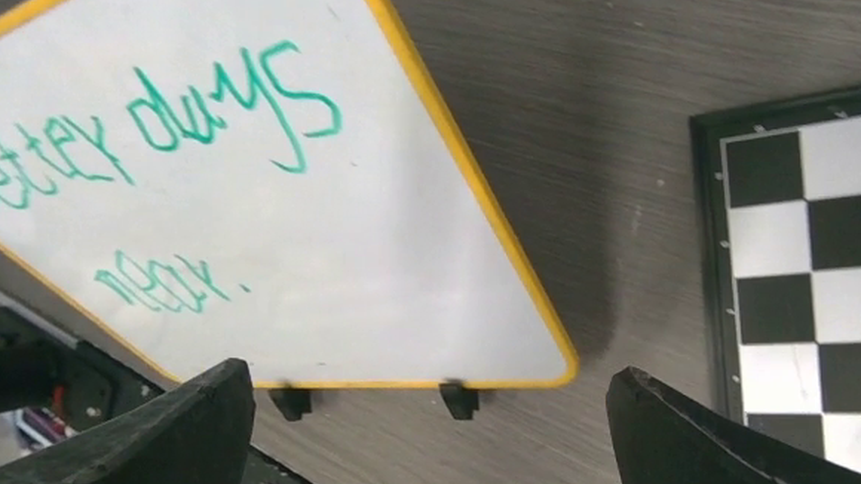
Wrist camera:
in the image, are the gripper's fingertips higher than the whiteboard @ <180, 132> no
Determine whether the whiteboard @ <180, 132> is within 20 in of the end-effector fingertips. yes
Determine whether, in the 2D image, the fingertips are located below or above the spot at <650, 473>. above
